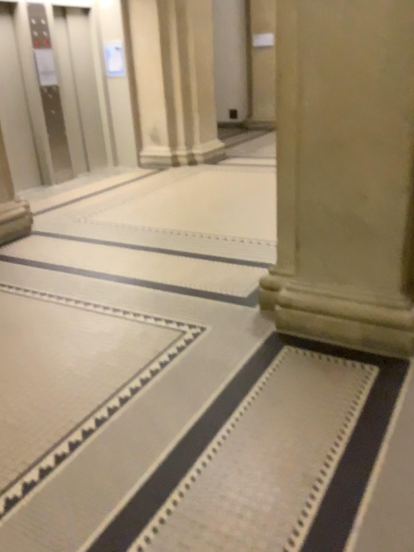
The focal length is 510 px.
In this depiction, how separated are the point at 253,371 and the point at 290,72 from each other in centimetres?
146

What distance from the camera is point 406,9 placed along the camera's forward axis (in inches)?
79.1

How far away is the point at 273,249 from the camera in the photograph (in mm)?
3901

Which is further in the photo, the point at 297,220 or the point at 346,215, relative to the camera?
the point at 297,220

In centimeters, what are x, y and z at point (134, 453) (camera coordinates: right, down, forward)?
(-28, 68, 196)

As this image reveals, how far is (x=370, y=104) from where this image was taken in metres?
2.21

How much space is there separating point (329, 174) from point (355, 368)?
0.93 meters

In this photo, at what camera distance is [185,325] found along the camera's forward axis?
2.92 m

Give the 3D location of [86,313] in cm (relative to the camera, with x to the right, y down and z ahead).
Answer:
(-75, 23, 313)

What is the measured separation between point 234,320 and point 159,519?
55.5 inches

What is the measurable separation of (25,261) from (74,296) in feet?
2.98

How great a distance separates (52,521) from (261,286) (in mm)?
1685

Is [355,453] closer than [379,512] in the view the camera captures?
No

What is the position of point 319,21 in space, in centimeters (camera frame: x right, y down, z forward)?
(49, -111, 220)

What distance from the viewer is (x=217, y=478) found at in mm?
1829

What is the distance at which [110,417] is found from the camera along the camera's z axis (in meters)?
2.17

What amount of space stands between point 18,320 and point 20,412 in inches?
38.5

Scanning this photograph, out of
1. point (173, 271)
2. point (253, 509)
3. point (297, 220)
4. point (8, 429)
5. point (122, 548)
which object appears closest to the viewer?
point (122, 548)

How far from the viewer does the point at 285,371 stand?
7.98ft

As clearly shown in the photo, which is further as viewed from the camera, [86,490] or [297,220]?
[297,220]

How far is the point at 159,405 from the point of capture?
7.33ft

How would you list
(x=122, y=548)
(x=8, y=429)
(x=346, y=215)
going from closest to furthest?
(x=122, y=548)
(x=8, y=429)
(x=346, y=215)

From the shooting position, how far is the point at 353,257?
250 centimetres
